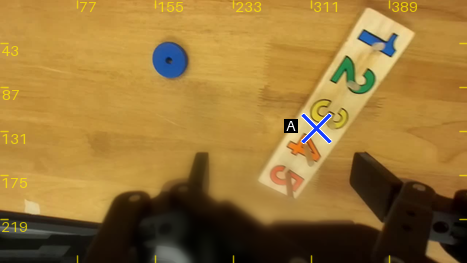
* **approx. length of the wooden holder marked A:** 0.222 m
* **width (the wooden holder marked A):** 0.057 m
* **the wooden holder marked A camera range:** 0.304 m
